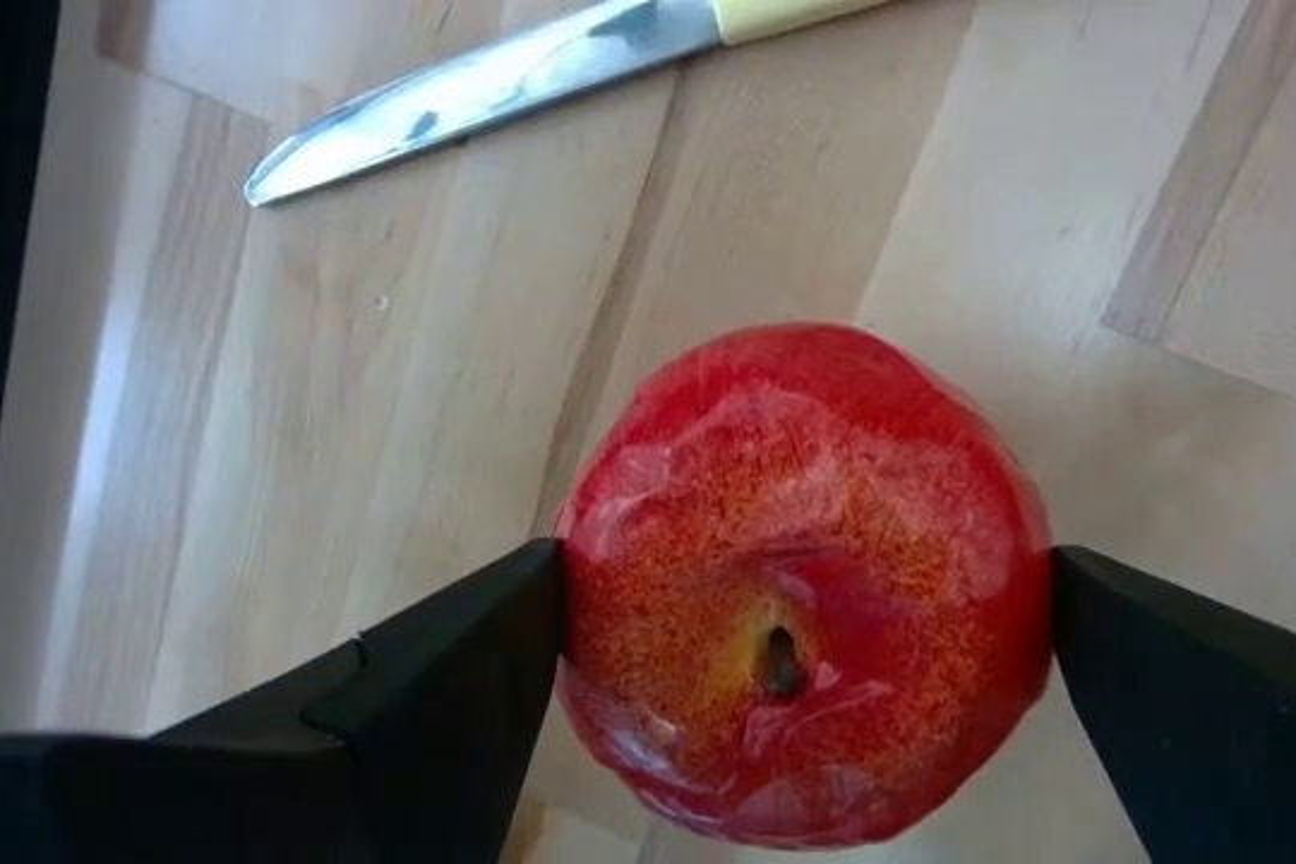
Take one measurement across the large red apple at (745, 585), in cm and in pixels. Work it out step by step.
Actual size ≈ 6.0 cm
Opposite edges: (567, 585), (1047, 585)
Apparent size = 1047 − 567 = 480 px
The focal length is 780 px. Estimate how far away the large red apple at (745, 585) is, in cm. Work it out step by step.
Depth = focal length × actual size ÷ apparent size = 780 × 6.0 ÷ 480 = 9.8 cm
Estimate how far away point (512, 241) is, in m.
0.15
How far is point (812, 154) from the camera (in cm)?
13.6
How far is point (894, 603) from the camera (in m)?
0.09
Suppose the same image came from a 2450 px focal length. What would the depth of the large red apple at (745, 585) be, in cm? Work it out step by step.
Depth = focal length × actual size ÷ apparent size = 2450 × 6.0 ÷ 480 = 30.6 cm
